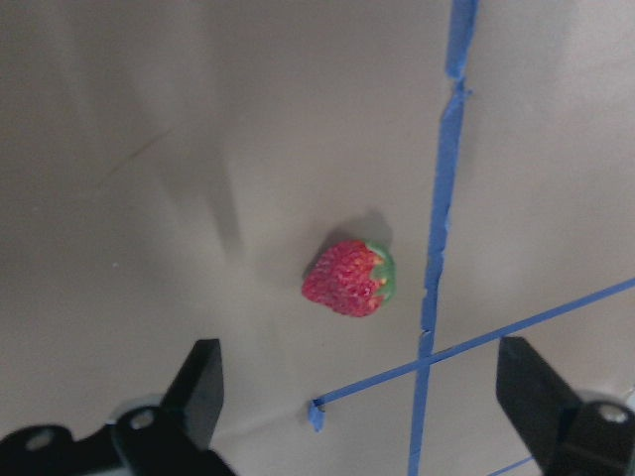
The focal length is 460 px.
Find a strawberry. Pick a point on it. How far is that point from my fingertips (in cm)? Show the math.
Where the fingertips would meet: at (358, 349), depth ≈ 15.9 cm
Strawberry: at (351, 278), depth ≈ 17.5 cm
Forward = object depth − fingertip depth = 17.5 − 15.9 = 1.6 cm
Right of the fingertips ≈ -0.1 cm
Down from the fingertips ≈ -2.3 cm
Distance = √(forward² + right² + down²) = √(1.6² + (-0.1)² + (-2.3)²) = 2.8 cm
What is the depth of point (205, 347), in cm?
13.4
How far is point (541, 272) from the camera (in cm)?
26.1
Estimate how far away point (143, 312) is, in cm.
18.0
